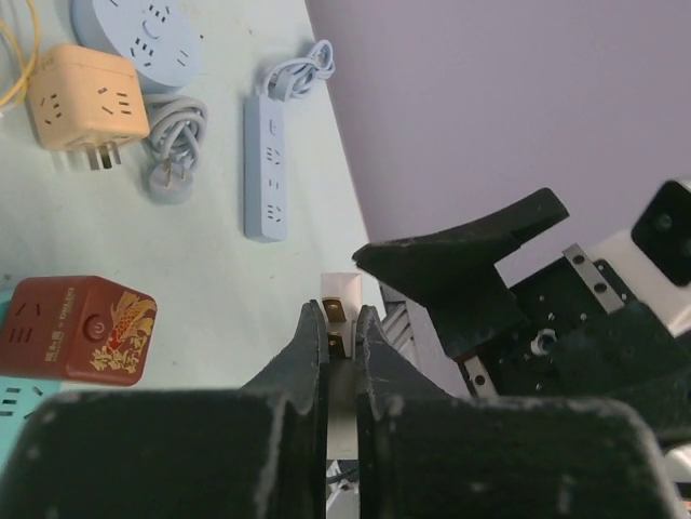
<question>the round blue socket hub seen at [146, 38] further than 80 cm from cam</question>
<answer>no</answer>
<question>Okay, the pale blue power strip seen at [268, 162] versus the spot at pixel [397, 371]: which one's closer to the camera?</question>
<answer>the spot at pixel [397, 371]</answer>
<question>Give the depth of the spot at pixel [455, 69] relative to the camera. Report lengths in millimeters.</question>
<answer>around 667 mm</answer>
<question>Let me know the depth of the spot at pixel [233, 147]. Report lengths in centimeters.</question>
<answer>around 47.7 cm</answer>
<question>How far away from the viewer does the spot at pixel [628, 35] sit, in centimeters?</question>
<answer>around 56.5 cm</answer>
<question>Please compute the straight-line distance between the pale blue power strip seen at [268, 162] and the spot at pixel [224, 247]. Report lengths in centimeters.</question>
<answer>around 11.4 cm</answer>
